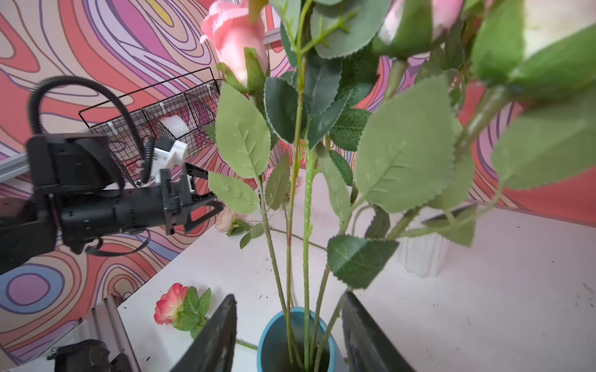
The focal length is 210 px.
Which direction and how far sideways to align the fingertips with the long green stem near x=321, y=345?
The lateral move that lines the hand up with the long green stem near x=321, y=345 is 29 mm right.
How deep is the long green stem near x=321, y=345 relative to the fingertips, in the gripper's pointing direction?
The axial distance from the jaws to the long green stem near x=321, y=345 is 43 mm.
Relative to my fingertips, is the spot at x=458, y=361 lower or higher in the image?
In the image, the spot at x=458, y=361 appears lower than the fingertips.
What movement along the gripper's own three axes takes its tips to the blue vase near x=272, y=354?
Reaching the blue vase near x=272, y=354 means the fingers travel 17 mm left, 147 mm down and 54 mm forward.
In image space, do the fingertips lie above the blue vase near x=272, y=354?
Yes.
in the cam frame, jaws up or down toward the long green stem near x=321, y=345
To point right at the long green stem near x=321, y=345, the image-frame shift for the gripper is down.
